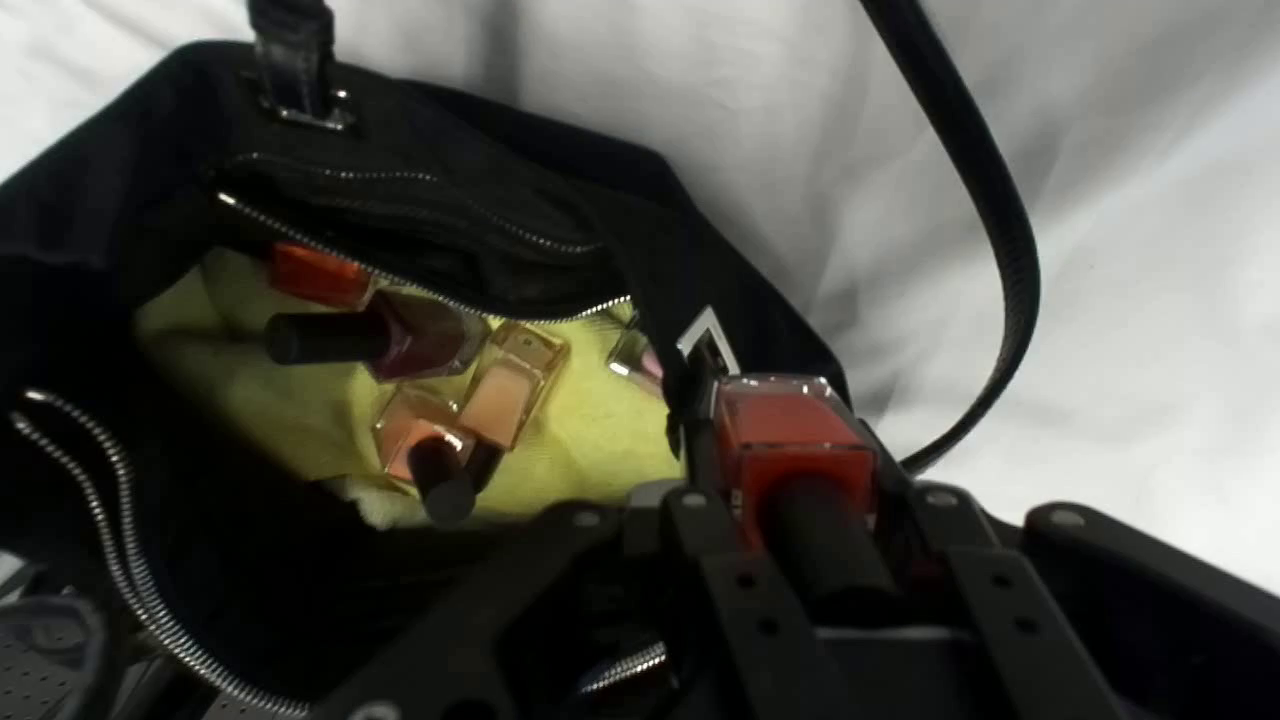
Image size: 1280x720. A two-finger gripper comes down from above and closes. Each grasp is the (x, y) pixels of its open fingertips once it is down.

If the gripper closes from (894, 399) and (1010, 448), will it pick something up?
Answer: Yes

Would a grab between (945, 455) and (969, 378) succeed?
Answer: No

